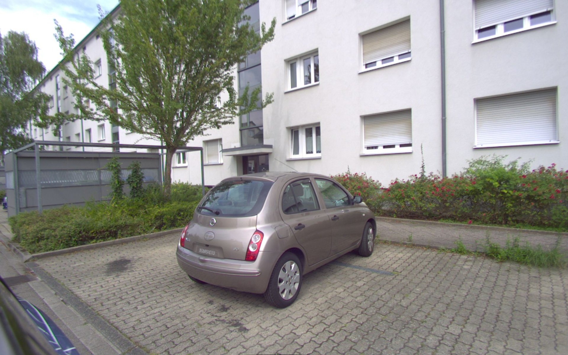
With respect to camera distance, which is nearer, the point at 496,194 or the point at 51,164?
the point at 496,194

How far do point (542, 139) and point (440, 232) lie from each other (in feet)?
12.8

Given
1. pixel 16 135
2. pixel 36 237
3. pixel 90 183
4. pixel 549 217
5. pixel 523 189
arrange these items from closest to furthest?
1. pixel 36 237
2. pixel 523 189
3. pixel 549 217
4. pixel 90 183
5. pixel 16 135

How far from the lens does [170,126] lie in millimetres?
8184

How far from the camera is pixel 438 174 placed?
28.9 ft

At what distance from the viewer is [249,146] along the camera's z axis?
42.7 ft

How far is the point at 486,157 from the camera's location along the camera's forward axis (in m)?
8.04

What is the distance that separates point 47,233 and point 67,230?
12.9 inches

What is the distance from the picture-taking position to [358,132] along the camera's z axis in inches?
409

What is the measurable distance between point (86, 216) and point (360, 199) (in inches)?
247

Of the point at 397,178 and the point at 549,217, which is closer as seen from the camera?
the point at 549,217

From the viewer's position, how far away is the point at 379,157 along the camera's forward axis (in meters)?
9.94

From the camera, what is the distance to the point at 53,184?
937cm

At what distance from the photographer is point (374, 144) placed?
10.3m

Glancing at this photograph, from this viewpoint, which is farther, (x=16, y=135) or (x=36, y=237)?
(x=16, y=135)

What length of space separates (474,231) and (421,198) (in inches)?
53.6

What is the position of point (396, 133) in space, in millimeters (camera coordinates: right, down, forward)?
(3895, -1396, 9850)

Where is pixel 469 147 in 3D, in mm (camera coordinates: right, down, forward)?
(5330, -779, 8270)

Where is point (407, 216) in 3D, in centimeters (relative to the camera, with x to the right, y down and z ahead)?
(356, 108, 820)

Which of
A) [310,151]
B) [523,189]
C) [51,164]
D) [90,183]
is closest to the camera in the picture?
[523,189]

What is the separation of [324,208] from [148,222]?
5.41 m

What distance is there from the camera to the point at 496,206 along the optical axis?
6728mm

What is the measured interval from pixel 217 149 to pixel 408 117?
10.0 meters
